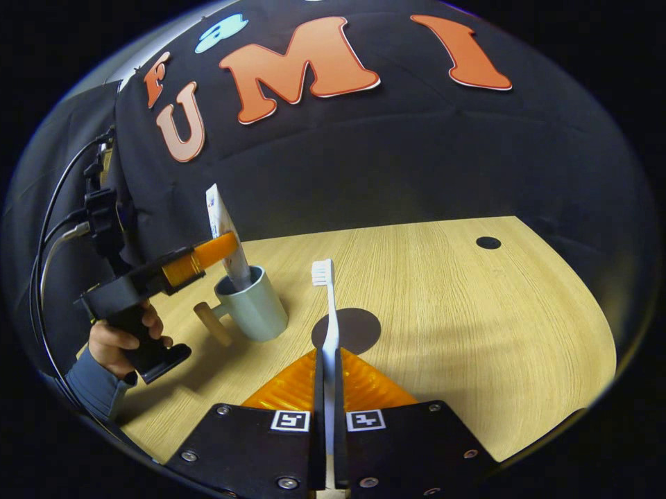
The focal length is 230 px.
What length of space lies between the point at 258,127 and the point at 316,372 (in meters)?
0.585

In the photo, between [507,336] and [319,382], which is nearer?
[319,382]

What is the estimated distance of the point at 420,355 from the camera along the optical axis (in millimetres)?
191

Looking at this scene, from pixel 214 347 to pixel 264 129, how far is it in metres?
0.540

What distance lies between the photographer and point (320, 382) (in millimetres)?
97

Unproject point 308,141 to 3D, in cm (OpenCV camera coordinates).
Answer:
(-5.5, -28.9, 46.5)

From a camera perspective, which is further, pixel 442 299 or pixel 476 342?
pixel 442 299

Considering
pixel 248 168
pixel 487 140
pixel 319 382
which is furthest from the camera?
pixel 248 168

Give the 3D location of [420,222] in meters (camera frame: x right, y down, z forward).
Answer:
(0.217, -0.078, 0.523)

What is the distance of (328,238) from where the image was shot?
544 mm

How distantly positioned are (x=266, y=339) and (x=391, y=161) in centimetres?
45.4

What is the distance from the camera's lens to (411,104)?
13.60 inches

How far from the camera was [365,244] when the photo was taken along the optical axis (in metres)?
0.466

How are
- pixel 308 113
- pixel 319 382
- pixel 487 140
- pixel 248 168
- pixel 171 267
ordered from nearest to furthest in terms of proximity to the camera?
pixel 319 382 → pixel 171 267 → pixel 487 140 → pixel 308 113 → pixel 248 168

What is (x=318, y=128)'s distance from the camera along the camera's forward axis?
438 millimetres

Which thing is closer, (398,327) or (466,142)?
(398,327)

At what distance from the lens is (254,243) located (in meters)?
0.639

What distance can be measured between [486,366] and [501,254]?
0.255 metres

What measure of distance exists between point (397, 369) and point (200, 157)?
74.7 cm

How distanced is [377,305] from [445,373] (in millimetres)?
138

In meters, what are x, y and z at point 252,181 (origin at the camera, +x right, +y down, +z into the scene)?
(-0.223, -0.216, 0.569)

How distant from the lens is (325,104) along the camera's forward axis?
0.394 metres

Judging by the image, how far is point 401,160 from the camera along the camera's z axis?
440 mm
